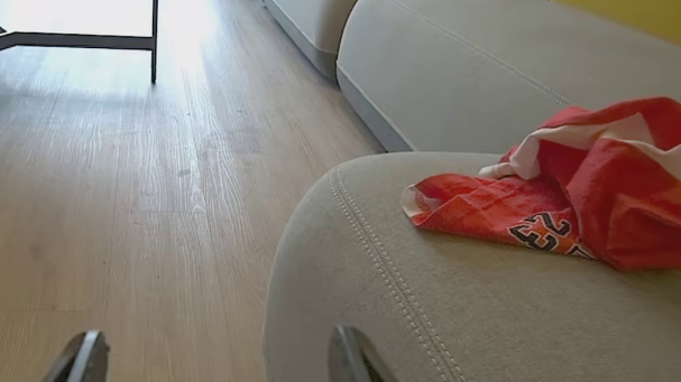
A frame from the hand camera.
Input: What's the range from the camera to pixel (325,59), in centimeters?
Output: 189.0cm
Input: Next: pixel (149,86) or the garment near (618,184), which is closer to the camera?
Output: the garment near (618,184)
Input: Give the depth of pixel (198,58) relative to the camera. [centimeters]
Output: 195.2cm
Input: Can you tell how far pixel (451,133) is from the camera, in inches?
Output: 43.1in
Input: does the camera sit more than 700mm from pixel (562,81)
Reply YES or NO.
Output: YES
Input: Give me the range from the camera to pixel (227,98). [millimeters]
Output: 1646mm
